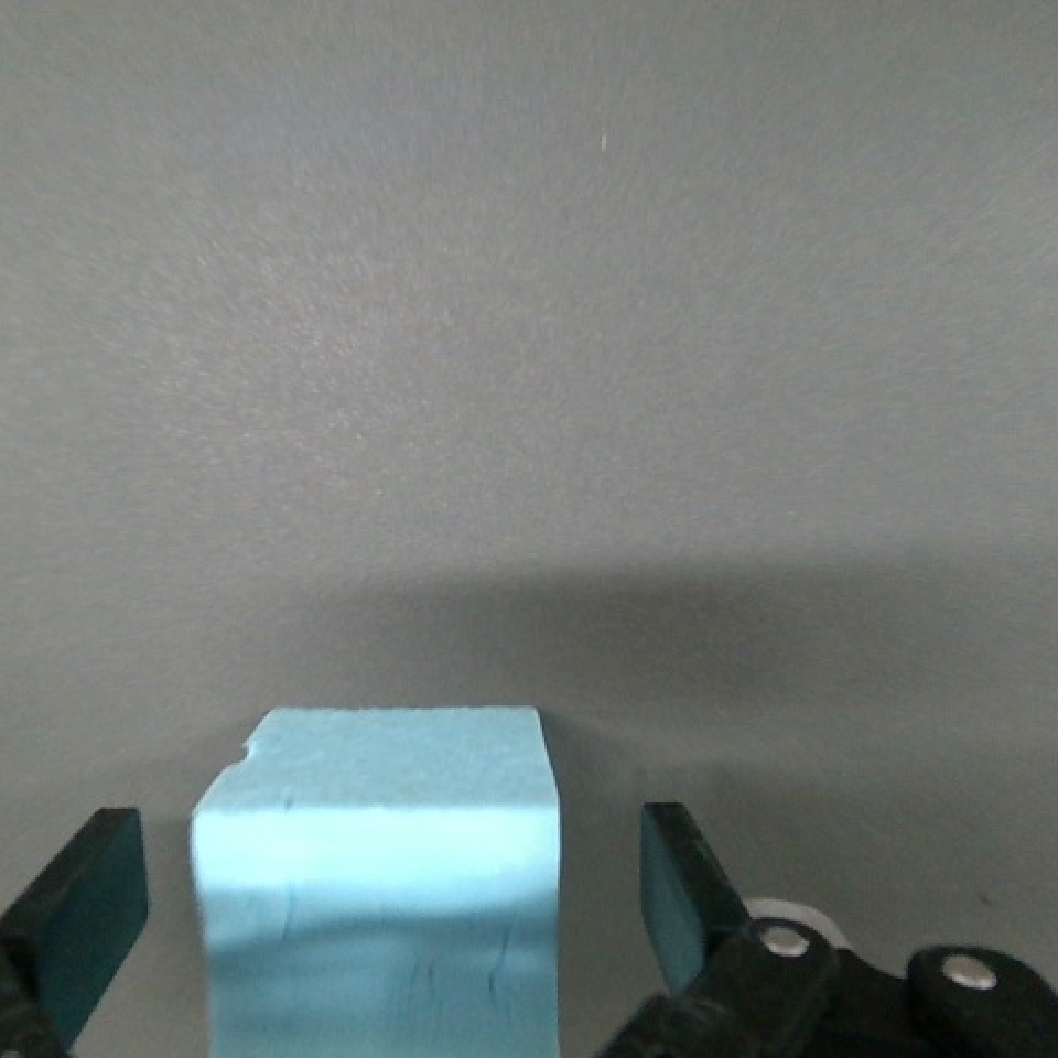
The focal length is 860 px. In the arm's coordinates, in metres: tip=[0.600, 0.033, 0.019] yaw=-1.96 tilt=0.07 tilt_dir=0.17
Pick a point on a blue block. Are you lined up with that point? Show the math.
Blue block: pixel (375, 882)
Where the gripper would land: (396, 861)
Offset right in the picture: about 0.001 m
Offset up in the picture: about 0.011 m (measured parallel to the ground, though from here the point appears below the landing spot)
Picture right, in the arm's axes = (cos(yaw), sin(yaw)) = (cos(-1.96), sin(-1.96)) = (-0.379, -0.925)
Picture up, in the arm's axes = (-sin(yaw), cos(yaw)) = (0.925, -0.379)
Move = offset right * picture right + offset up * picture up = 0.001 * (-0.379, -0.925) + 0.011 * (0.925, -0.379) = (0.010, -0.005) m
Target = tip + move = (0.600, 0.033) + (0.010, -0.005) = (0.610, 0.028) m
Length of the move = sqrt(0.010^2 + (-0.005)^2) = 0.011 m
Lined up (within 0.02 m)? 0.011 < 0.02, so yes
